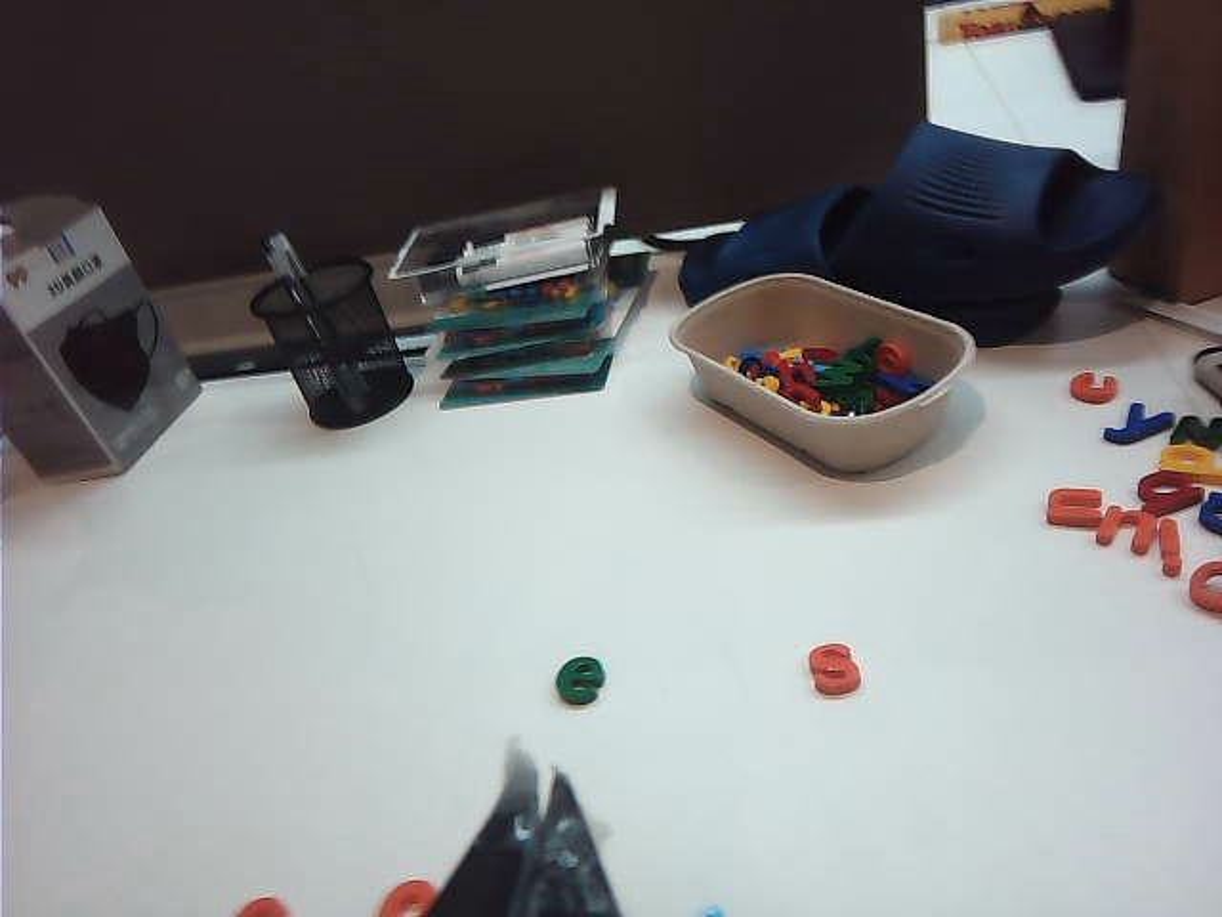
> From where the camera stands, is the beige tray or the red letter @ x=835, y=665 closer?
red letter
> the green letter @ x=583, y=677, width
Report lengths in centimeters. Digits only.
2.3
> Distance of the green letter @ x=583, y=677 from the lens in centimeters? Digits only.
40.2
